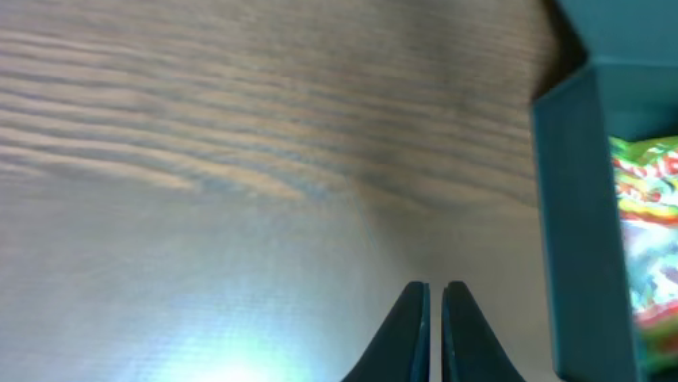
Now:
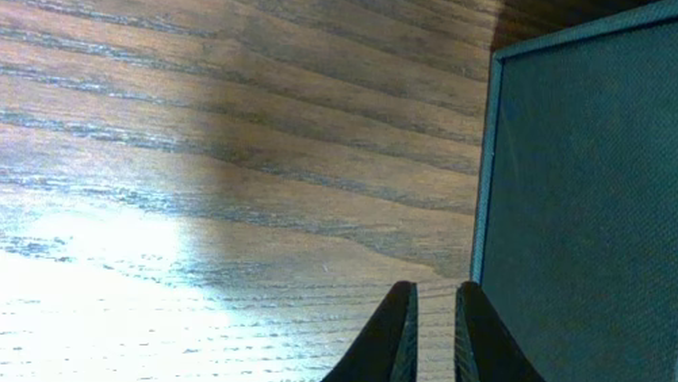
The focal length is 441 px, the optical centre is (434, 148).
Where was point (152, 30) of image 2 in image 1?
[421, 106]
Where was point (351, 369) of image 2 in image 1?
on the gripper
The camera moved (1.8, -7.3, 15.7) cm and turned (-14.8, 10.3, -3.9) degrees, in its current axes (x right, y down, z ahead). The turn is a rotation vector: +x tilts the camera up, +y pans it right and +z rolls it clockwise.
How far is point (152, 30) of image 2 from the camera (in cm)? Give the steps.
Same point in image 1: (421, 106)
Lens distortion: small
Corrected for the turn = (421, 106) rotated by (14.8, -10.3, 3.9) degrees = (344, -21)
Disparity in x = 344 - 152 = 192 px
Pixels from centre = 344 - 434 = -90 px
Depth = (focal length * move right - pixels from centre * move ahead) / disparity = (441 * 1.8 - (-90) * 15.7) / 192 = (793.8 - (-1413)) / 192 = 2206.8 / 192 = 11.5 cm
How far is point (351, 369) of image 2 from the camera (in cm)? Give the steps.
Same point in image 1: it moves with the camera, so can't triangulate
Depth ≈ 5.9 cm
